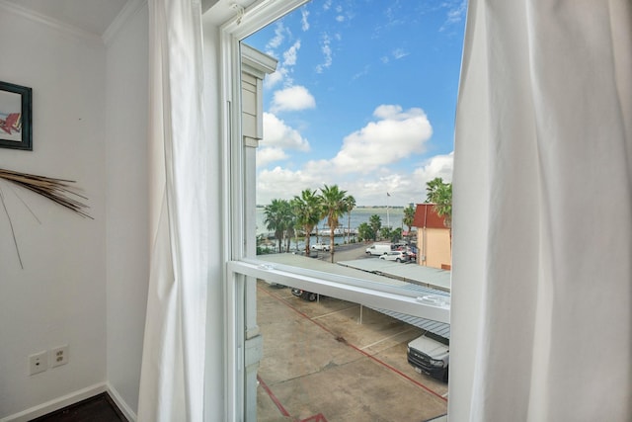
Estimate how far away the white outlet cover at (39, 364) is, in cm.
170.9
